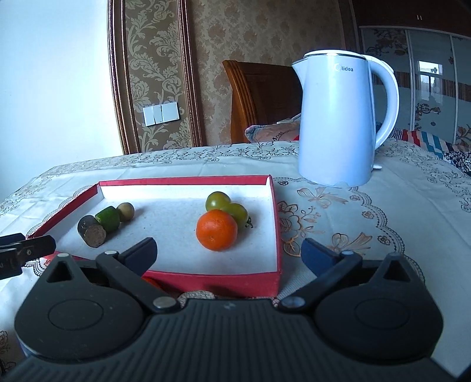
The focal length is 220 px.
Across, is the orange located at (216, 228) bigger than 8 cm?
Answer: No
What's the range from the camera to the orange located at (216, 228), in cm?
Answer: 21.1 cm
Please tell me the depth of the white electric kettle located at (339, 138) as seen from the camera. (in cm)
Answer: 32.2 cm
